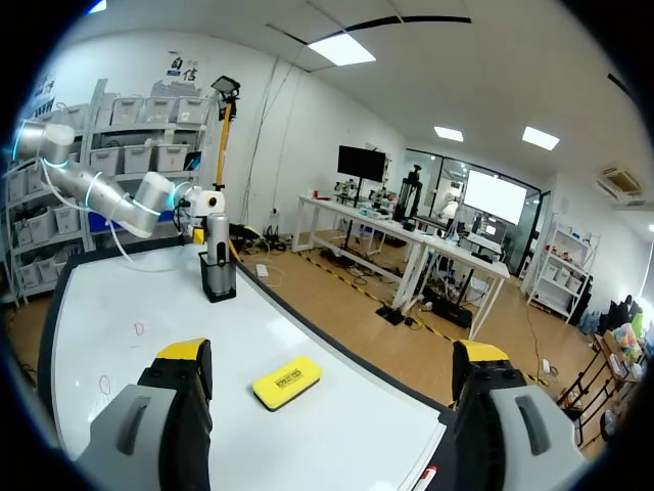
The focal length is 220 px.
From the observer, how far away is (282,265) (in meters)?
2.42

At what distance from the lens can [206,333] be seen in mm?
341

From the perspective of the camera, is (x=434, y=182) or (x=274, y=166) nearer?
(x=274, y=166)

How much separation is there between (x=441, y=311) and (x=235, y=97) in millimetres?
2776

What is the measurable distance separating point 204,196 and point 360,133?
4.08 metres

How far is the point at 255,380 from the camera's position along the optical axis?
0.28m

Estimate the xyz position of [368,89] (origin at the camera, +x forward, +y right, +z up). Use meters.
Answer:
(2.781, 0.592, 2.635)

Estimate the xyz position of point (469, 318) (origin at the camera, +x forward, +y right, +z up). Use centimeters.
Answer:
(187.1, 145.8, -72.4)

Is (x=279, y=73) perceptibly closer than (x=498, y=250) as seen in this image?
No

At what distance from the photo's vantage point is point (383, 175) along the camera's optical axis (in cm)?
232.4

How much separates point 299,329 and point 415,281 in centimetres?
158.0

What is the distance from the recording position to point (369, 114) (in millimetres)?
3742

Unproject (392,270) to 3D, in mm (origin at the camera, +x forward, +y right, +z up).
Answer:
(2876, 833, -277)

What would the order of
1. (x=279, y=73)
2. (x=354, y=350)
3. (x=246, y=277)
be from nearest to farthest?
(x=246, y=277)
(x=354, y=350)
(x=279, y=73)

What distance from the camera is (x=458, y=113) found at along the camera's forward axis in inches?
99.96

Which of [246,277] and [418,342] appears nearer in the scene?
[246,277]

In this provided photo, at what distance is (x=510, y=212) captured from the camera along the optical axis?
4.708ft

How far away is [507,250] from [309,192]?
4812mm

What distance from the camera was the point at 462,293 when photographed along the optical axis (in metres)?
1.97

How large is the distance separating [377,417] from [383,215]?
6.378 ft

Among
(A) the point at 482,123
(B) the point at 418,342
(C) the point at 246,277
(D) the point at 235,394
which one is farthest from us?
(A) the point at 482,123

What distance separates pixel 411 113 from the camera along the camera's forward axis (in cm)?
330.7

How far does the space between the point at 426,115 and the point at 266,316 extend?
13.887 ft
